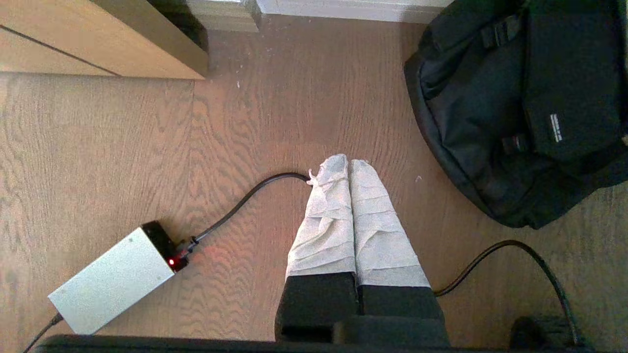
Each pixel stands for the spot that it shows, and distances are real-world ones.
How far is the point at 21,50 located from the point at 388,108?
1.740 ft

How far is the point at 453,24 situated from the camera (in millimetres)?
432

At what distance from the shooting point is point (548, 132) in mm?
476

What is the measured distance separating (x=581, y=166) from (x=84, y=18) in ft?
2.19

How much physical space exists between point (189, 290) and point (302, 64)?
44.1 cm

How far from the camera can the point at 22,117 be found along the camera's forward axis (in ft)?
1.83

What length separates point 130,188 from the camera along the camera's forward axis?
22.07 inches

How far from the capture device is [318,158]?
54.7cm

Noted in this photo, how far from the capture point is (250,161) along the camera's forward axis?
0.55 meters

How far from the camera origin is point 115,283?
1.719 feet

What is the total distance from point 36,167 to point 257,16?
47.4 cm

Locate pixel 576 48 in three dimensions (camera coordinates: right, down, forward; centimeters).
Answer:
(36.5, -18.9, 44.1)

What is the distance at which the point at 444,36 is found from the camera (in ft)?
1.42

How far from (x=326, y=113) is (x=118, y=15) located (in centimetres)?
31.6

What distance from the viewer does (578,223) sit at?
53.9cm

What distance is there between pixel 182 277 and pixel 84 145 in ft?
0.95

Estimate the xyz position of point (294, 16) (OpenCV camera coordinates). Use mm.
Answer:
(-34, -281, 533)

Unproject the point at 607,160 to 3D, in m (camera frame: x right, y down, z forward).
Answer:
(0.432, -0.035, 0.468)
